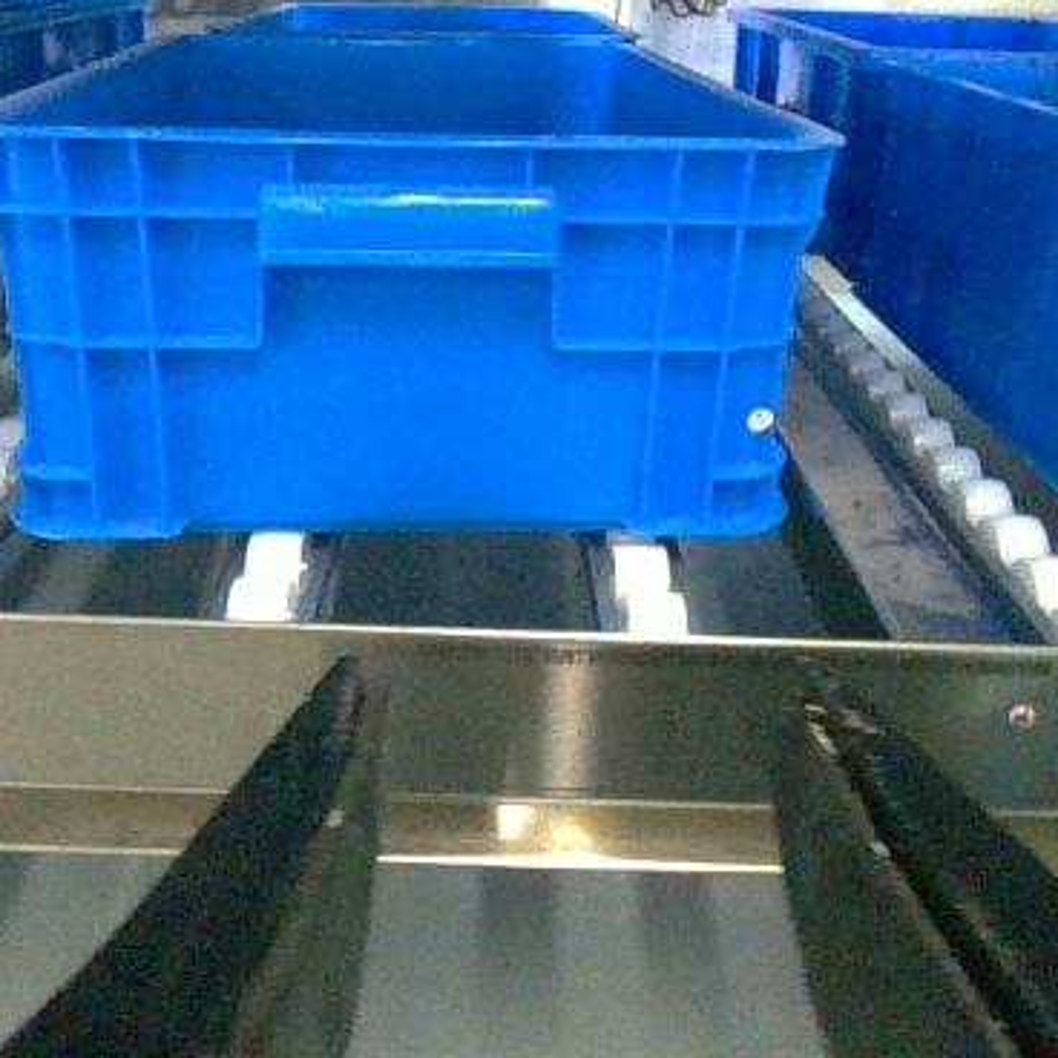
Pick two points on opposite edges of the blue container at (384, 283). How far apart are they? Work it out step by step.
Actual span ≈ 29.0 cm
Edge pixels: (8, 285), (795, 281)
Apparent span = √((795 − 8)² + (285 − 281)²) = 787 px
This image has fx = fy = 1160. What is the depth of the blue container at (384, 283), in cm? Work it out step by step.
Distance = focal length × actual span ÷ apparent span = 1160 × 29.0 ÷ 787 = 42.7 cm
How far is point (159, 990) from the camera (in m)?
0.065
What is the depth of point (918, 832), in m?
0.078
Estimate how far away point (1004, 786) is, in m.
0.398
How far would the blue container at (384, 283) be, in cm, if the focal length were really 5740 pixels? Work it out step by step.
Distance = focal length × actual span ÷ apparent span = 5740 × 29.0 ÷ 787 = 211.5 cm
